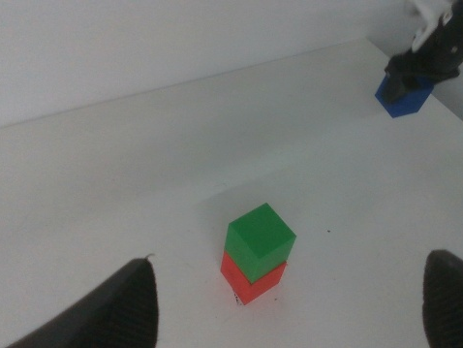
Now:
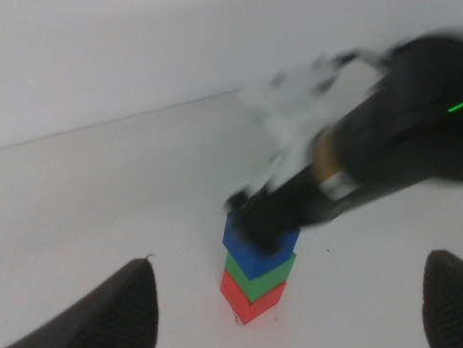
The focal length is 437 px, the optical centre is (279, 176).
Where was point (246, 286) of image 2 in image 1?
[246, 267]
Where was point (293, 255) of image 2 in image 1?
[293, 236]
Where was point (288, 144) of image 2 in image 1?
moved
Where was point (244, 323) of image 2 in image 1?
[245, 303]
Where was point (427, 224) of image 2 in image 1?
[428, 205]
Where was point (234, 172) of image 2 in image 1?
[234, 153]
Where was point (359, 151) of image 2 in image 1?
moved
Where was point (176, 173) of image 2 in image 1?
[176, 154]
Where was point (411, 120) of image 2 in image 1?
moved
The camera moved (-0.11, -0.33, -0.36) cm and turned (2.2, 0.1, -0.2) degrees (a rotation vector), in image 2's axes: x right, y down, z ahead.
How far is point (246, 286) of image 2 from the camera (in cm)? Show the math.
In image 1: (246, 267)
Lens distortion: small
Without the rotation = (246, 267) rotated by (-2.2, -0.1, 0.2) degrees = (245, 285)
Shift in x = 245 - 246 = -1 px, too small to triangulate
Estimated depth ~ 44.3 cm
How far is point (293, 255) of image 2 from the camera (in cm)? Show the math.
In image 1: (293, 236)
Lens distortion: small
Without the rotation = (293, 236) rotated by (-2.2, -0.1, 0.2) degrees = (292, 253)
Shift in y = 253 - 255 = -2 px, too small to triangulate
Estimated depth ~ 43.9 cm
